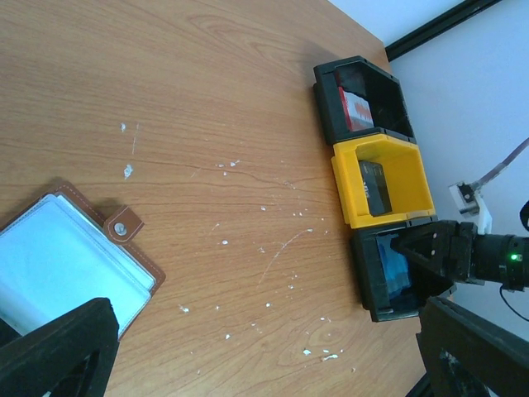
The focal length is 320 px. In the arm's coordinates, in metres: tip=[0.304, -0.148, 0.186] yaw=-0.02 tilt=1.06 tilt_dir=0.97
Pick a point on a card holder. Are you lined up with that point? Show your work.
Card holder: pixel (67, 256)
Spot straight below the gripper: (81, 324)
Offset right in the picture ≈ -0.020 m
Offset up in the picture ≈ 0.041 m
Picture right, in the arm's axes = (cos(yaw), sin(yaw)) = (cos(-0.02), sin(-0.02)) = (1.000, -0.020)
Picture up, in the arm's axes = (-sin(yaw), cos(yaw)) = (0.020, 1.000)
Move = offset right * picture right + offset up * picture up = -0.020 * (1.000, -0.020) + 0.041 * (0.020, 1.000) = (-0.019, 0.041) m
Goal = tip + move = (0.304, -0.148) + (-0.019, 0.041) = (0.285, -0.107) m
Length of the move = sqrt((-0.019)^2 + 0.041^2) = 0.045 m
Lined up (within 0.02 m)? 0.045 >= 0.02, so no
